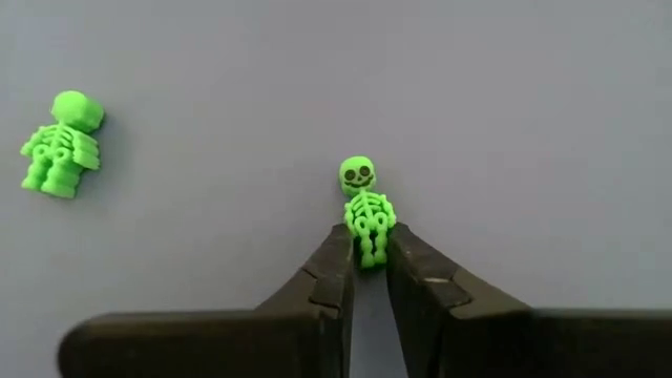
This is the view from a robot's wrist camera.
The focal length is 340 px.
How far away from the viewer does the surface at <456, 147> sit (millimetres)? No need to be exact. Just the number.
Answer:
124
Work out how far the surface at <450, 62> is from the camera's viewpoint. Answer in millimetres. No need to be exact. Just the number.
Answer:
135
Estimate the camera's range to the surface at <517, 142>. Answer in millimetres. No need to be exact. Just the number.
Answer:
125
